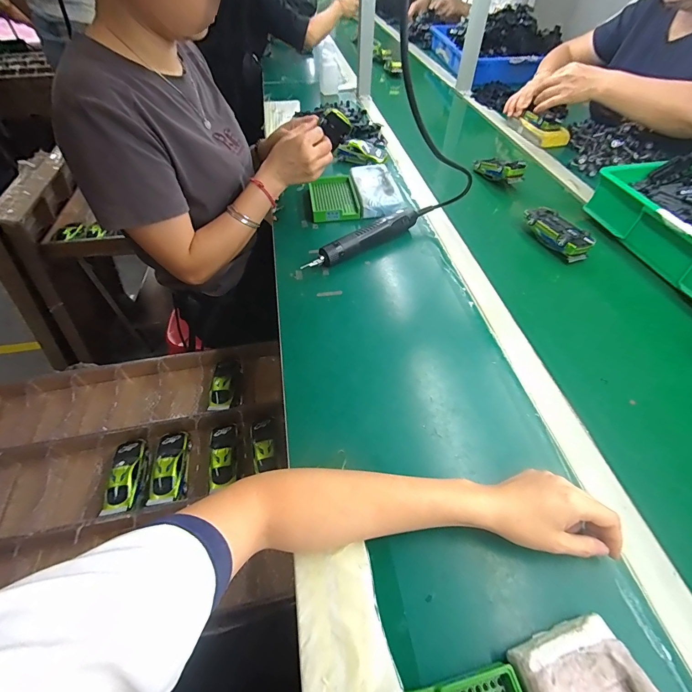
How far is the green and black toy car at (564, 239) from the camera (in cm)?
62.8
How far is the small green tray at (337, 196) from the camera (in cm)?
71.7
